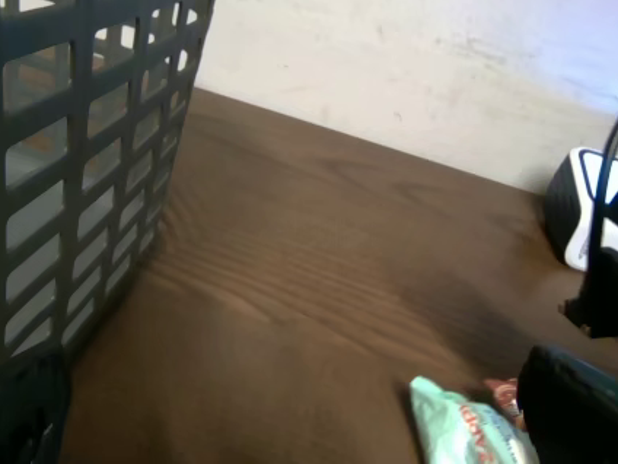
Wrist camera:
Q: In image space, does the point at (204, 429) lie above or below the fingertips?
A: below
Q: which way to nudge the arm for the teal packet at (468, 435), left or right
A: right
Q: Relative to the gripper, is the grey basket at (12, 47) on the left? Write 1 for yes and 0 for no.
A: 1
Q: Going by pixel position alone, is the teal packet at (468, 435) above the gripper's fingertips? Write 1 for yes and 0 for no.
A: 0
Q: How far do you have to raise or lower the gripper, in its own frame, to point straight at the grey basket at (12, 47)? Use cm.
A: up: 5.6 cm
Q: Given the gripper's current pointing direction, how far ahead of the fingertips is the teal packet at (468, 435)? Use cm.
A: 10.3 cm
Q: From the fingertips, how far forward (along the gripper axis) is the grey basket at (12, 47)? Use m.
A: 0.043 m
